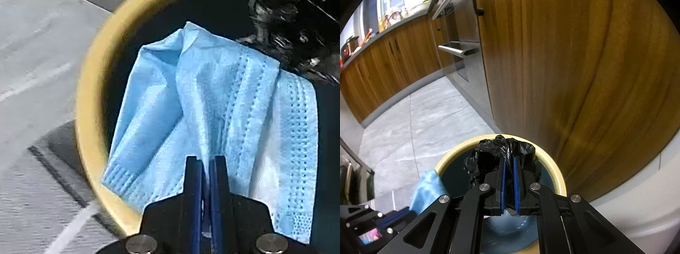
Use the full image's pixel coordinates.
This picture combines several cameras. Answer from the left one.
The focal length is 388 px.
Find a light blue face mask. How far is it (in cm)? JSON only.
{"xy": [207, 98], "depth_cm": 13.8}
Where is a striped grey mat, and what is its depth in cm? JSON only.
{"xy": [6, 230], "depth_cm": 20.7}
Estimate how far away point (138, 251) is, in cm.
7.5
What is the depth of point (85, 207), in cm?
22.0
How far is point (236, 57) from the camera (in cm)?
14.5
